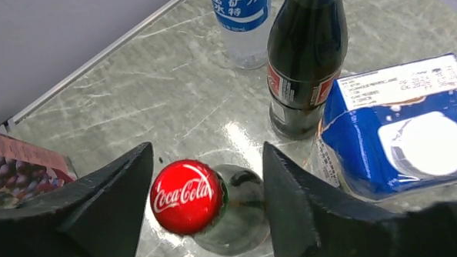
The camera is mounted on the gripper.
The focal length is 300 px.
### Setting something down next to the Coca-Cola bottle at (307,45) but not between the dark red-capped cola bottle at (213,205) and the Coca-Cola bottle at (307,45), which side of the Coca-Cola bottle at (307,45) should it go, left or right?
right

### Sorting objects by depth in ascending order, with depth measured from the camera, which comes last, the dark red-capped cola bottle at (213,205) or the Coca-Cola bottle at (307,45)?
the Coca-Cola bottle

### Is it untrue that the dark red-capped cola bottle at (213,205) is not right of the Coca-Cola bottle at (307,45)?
no

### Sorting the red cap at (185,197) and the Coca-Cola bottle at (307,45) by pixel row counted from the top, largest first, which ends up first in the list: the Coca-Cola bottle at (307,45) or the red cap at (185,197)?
the red cap

